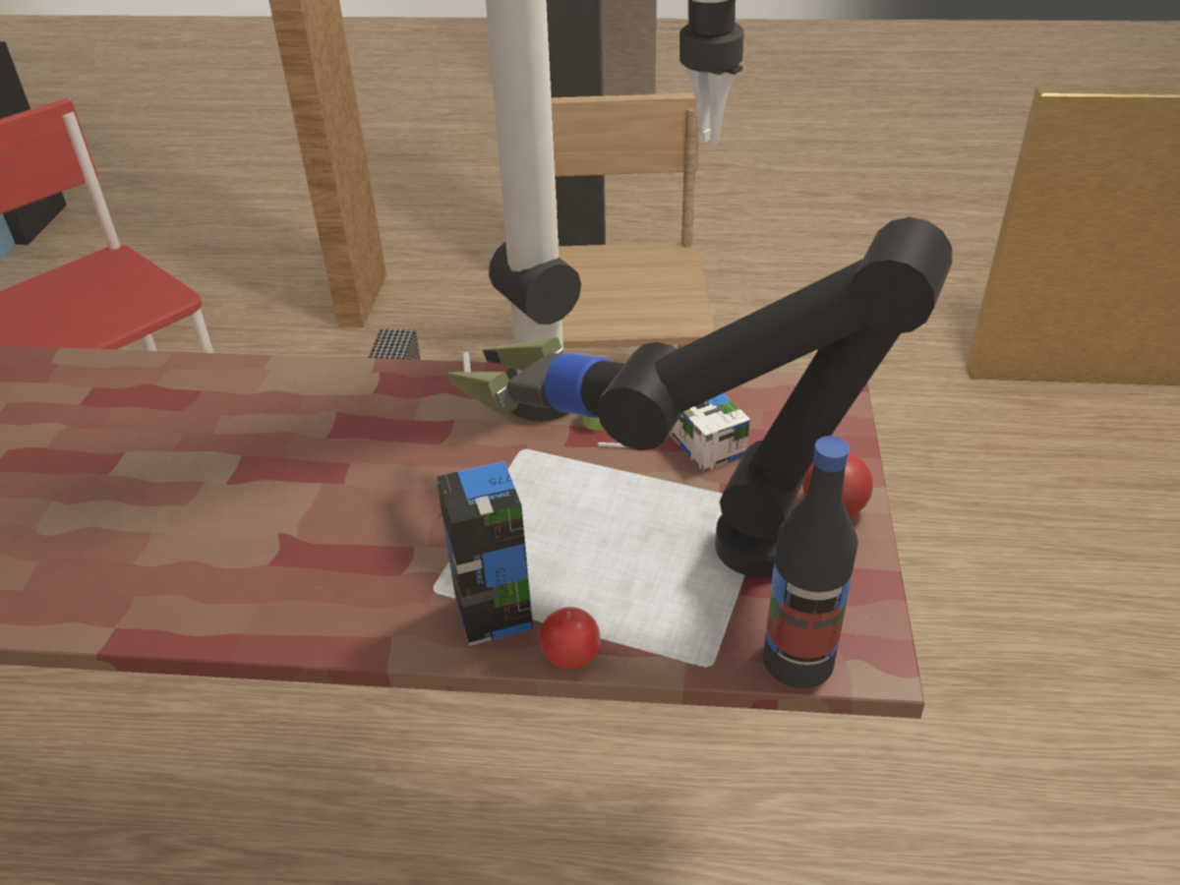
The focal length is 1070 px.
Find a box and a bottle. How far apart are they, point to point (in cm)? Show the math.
Box: pixel (487, 551), depth ≈ 109.4 cm
Bottle: pixel (811, 575), depth ≈ 101.4 cm
Difference across the image ≈ 31.5 cm
Depth difference = 109.4 − 101.4 = 8.0 cm
Straight-line distance = √(difference across the image² + depth difference²) = √(31.5² + 8.0²) = 32.5 cm
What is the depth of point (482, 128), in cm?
438.7
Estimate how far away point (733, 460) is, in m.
1.40
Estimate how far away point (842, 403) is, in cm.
107.0
